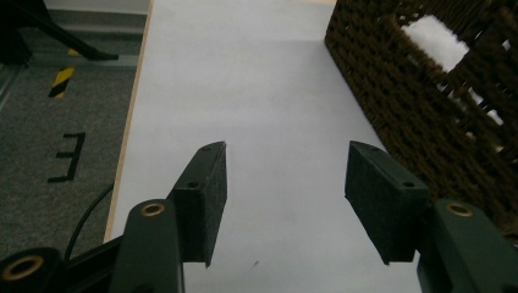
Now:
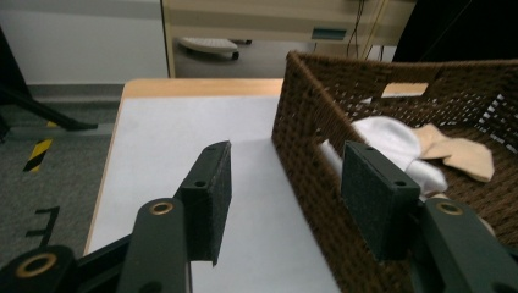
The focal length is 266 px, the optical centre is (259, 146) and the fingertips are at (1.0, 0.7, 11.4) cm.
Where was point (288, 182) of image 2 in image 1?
[346, 83]
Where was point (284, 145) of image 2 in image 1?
[343, 42]
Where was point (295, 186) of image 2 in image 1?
[355, 85]
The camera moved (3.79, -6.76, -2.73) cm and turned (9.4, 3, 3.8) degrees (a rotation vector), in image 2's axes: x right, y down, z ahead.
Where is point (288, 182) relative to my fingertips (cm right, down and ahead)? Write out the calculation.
Same point in image 1: (346, 83)
Lens distortion: small
Corrected for the turn = (346, 83) rotated by (-9.4, -3, -3.8) degrees = (326, 123)
Disparity in y = 123 - 182 = -59 px
Pixels from centre = 123 - 146 = -23 px
Depth = (focal length * move down - pixels from centre * move ahead) / disparity = (266 * (-6.76) - (-23) * (-2.73)) / (-59) = (-1798.16 - 62.79) / (-59) = -1860.95 / (-59) = 31.5 cm
Right of the camera = (x - centre x) * depth / focal length = (288 - 259) * 31.5 / 266 = 3.4 cm
Down from the camera = (y - centre y) * depth / focal length = (182 - 146) * 31.5 / 266 = 4.3 cm
From the fingertips = (right, down, depth) - fingertips = (3.4, 4.3, 31.5) - (1.0, 0.7, 11.4) = (2.4, 3.6, 20.1) cm
Between the fingers? no
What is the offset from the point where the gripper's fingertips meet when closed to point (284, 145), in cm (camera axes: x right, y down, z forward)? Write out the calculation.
Same point in image 1: (343, 42)
Lens distortion: small
Corrected for the turn = (343, 42) rotated by (-9.4, -3, -3.8) degrees = (319, 86)
Disparity in y = 86 - 145 = -59 px
Pixels from centre = 86 - 146 = -60 px
Depth = (focal length * move down - pixels from centre * move ahead) / disparity = (266 * (-6.76) - (-60) * (-2.73)) / (-59) = (-1798.16 - 163.8) / (-59) = -1961.96 / (-59) = 33.3 cm
Right of the camera = (x - centre x) * depth / focal length = (284 - 259) * 33.3 / 266 = 3.1 cm
Down from the camera = (y - centre y) * depth / focal length = (145 - 146) * 33.3 / 266 = -0.1 cm
From the fingertips = (right, down, depth) - fingertips = (3.1, -0.1, 33.3) - (1.0, 0.7, 11.4) = (2.1, -0.8, 21.9) cm
Between the fingers? no
